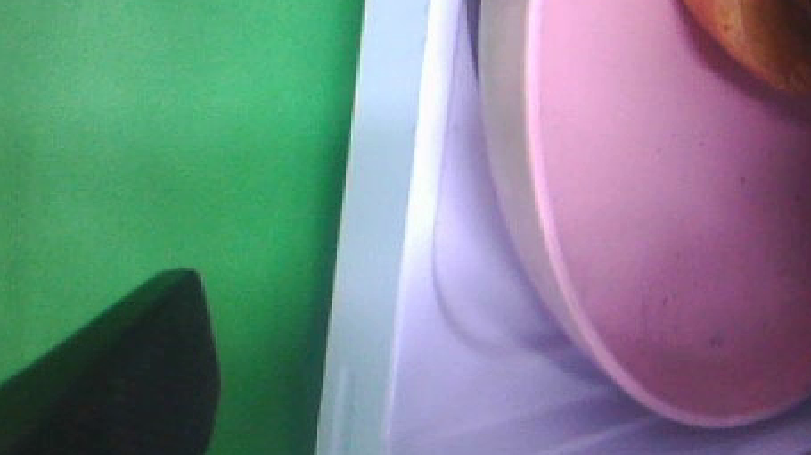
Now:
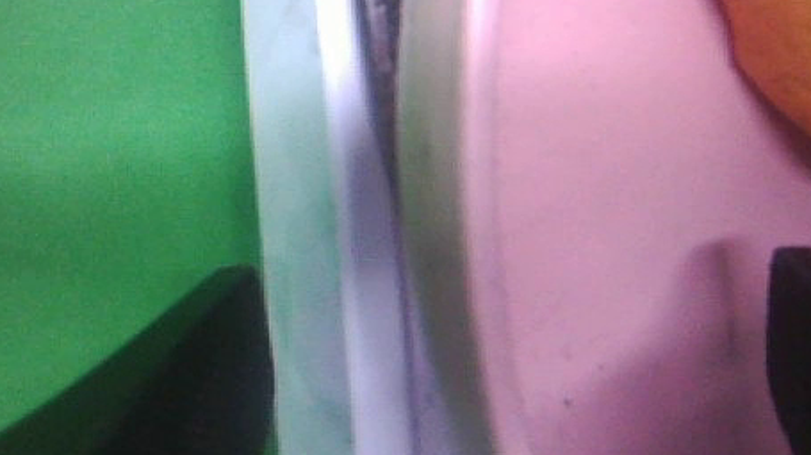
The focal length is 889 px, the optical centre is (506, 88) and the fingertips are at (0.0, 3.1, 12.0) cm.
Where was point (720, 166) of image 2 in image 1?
[653, 38]
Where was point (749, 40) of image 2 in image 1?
out of view
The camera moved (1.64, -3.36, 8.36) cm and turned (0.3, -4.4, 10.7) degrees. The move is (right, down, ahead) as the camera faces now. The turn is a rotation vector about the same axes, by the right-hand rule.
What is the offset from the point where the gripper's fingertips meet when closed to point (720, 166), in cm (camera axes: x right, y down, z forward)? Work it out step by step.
Same point in image 1: (653, 38)
Lens distortion: small
With the camera's turn undone = (653, 38) rotated by (-0.3, 4.4, -10.7) degrees = (712, 9)
Disparity in y = 9 − 166 = -157 px
Pixels from centre = 9 − 88 = -79 px
Depth = (focal length × move down − pixels from centre × move ahead) / disparity = (889 × (-3.36) − (-79) × 8.36) / (-157) = (-2987.04 − (-660.44)) / (-157) = -2326.6 / (-157) = 14.8 cm
Right of the camera = (x − centre x) × depth / focal length = (720 − 506) × 14.8 / 889 = 3.6 cm
Down from the camera = (y − centre y) × depth / focal length = (166 − 88) × 14.8 / 889 = 1.3 cm
From the fingertips = (right, down, depth) − fingertips = (3.6, 1.3, 14.8) − (0.0, 3.1, 12.0) = (3.6, -1.8, 2.8) cm
Would closing now pinch that exact spot? no
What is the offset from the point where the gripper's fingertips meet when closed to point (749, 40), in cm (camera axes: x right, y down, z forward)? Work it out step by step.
Same point in image 1: out of view, so can't triangulate
Estimated depth ≈ 13.6 cm
Right of the camera = (x − centre x) × depth / focal length = (749 − 506) × 13.6 / 889 = 3.7 cm
Down from the camera = (y − centre y) × depth / focal length = (40 − 88) × 13.6 / 889 = -0.7 cm
From the fingertips = (right, down, depth) − fingertips = (3.7, -0.7, 13.6) − (0.0, 3.1, 12.0) = (3.7, -3.8, 1.6) cm
Would closing now pinch that exact spot? no
